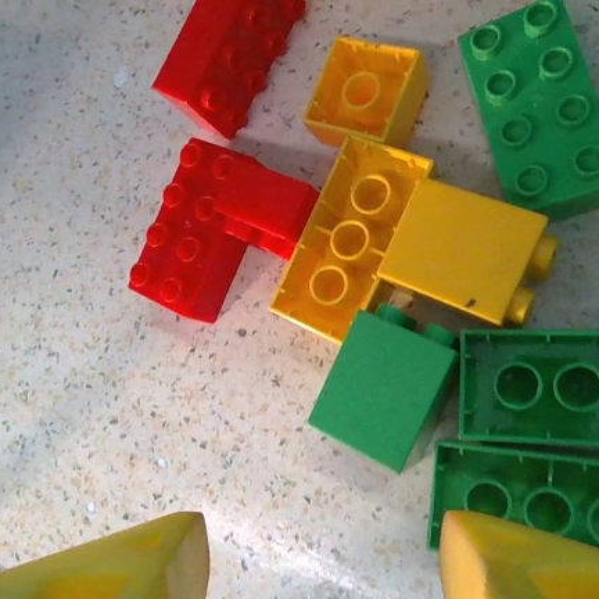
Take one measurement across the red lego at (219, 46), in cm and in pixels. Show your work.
Physical span ≈ 3.5 cm
Endpoints: (183, 27), (268, 71)
Span in pixels = √((268 - 183)² + (71 - 27)²) = 96 px
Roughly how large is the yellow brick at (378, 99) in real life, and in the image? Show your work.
Physical span ≈ 3.5 cm
Endpoints: (321, 77), (416, 114)
Span in pixels = √((416 - 321)² + (114 - 77)²) = 102 px
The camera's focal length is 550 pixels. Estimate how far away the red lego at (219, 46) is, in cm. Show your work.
Depth = focal length × physical span / span in pixels = 550 × 3.5 / 96 = 20.1 cm
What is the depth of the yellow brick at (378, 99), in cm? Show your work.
Depth = focal length × physical span / span in pixels = 550 × 3.5 / 102 = 18.9 cm
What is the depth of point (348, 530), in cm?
18.8
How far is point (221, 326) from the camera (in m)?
0.21
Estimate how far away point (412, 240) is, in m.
0.16
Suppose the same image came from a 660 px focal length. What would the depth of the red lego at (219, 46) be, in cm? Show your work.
Depth = focal length × physical span / span in pixels = 660 × 3.5 / 96 = 24.1 cm
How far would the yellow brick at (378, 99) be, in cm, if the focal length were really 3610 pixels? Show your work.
Depth = focal length × physical span / span in pixels = 3610 × 3.5 / 102 = 123.9 cm
